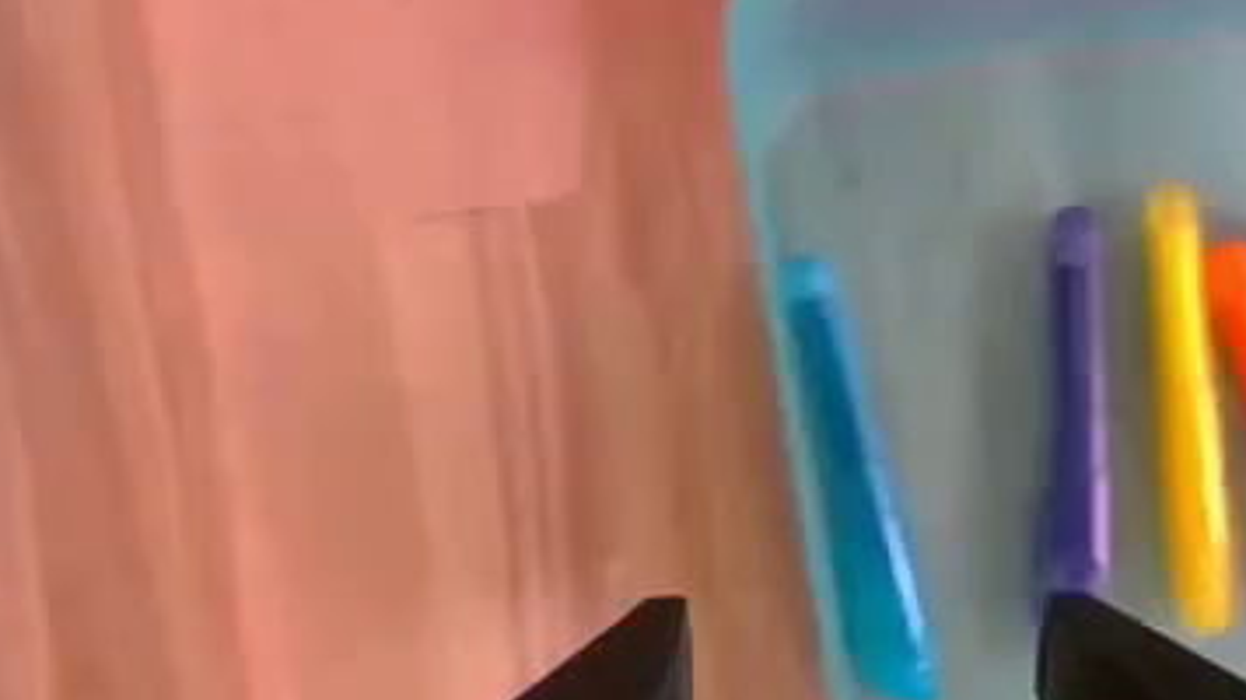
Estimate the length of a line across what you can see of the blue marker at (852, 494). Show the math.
True size ≈ 8.6 cm
Edge pixels: (797, 262), (901, 698)
Size in pixels = √((901 - 797)² + (698 - 262)²) = 448 px
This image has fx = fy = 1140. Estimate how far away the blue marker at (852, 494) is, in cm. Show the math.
Depth = focal length · true size / size in pixels = 1140 · 8.6 / 448 = 21.9 cm
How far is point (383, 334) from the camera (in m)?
0.213
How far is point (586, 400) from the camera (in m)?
0.218
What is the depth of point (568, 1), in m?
0.214
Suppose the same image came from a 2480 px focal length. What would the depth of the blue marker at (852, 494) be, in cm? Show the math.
Depth = focal length · true size / size in pixels = 2480 · 8.6 / 448 = 47.6 cm
